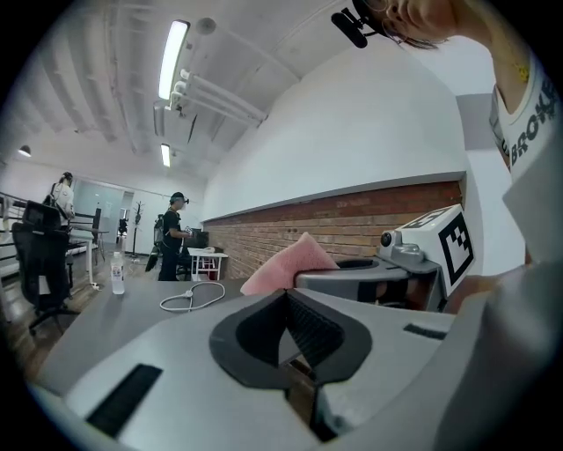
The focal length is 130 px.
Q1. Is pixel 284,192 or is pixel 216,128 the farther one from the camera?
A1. pixel 216,128

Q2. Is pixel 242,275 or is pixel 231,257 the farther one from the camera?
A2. pixel 231,257

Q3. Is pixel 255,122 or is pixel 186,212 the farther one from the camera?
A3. pixel 186,212

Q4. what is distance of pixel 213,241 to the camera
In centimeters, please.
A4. 309 cm

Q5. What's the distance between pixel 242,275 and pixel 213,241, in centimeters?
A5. 183 cm

